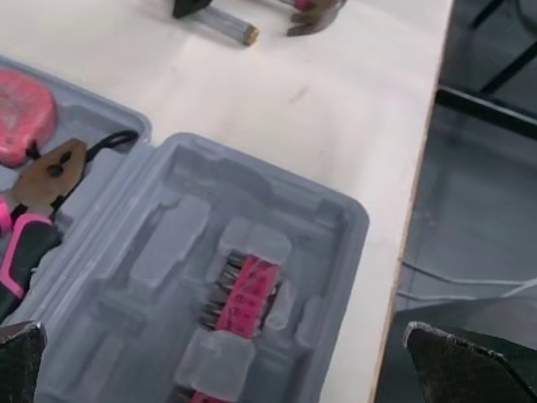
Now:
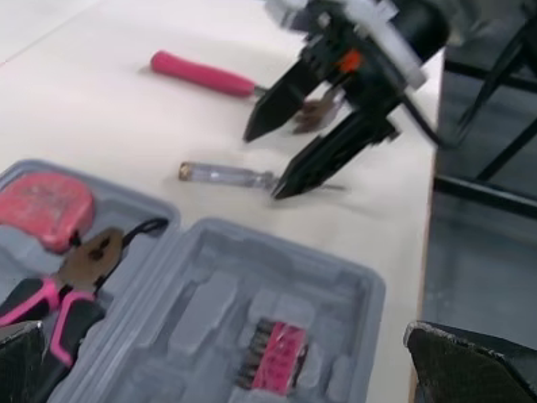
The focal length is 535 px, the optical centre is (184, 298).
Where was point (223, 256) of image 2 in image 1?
[197, 177]
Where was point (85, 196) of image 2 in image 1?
[46, 101]
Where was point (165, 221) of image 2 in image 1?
[135, 134]
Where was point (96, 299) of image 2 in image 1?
[53, 222]
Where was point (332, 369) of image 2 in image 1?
[303, 311]
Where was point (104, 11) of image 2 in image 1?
out of view
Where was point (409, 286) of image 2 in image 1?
[394, 218]
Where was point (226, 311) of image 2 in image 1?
[195, 241]
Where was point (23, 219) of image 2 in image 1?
out of view
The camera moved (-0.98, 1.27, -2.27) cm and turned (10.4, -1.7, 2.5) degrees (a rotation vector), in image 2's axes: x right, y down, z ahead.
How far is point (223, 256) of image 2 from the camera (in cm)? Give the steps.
Match in image 1: (197, 177)
Lens distortion: small
With the camera's turn undone = (197, 177) rotated by (-10.4, 1.7, -2.5) degrees = (209, 275)
Disparity in y = 275 - 256 = 19 px
Pixels from centre = 275 - 298 = -23 px
Depth = (focal length * move down - pixels from centre * move ahead) / disparity = (535 * 1.27 - (-23) * (-2.27)) / 19 = (679.45 - 52.21) / 19 = 627.24 / 19 = 33.0 cm
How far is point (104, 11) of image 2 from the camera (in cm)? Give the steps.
Match in image 1: out of view, so can't triangulate
Depth by eye ~ 59.7 cm
